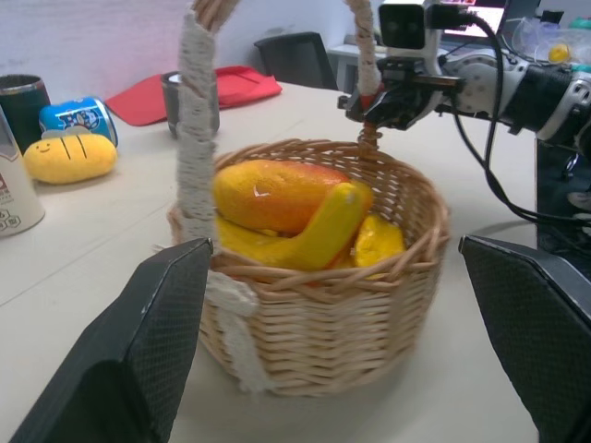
<question>What depth would a depth sensor at the camera report for the surface at 291,163?</question>
<answer>Approx. 29.5 cm</answer>
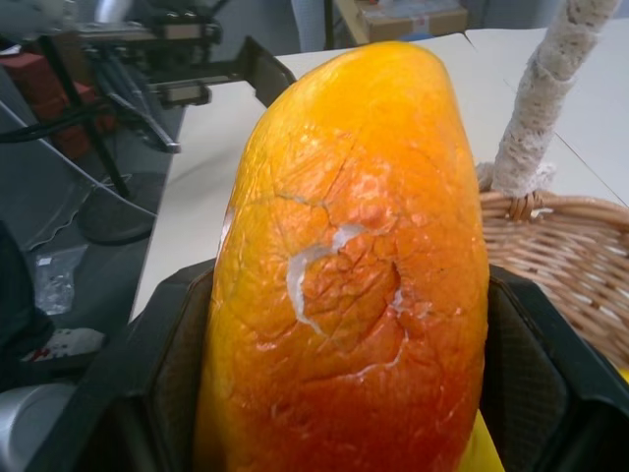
<question>What depth would a depth sensor at the camera report for the surface at 428,111?</question>
<answer>Approx. 7.0 cm</answer>
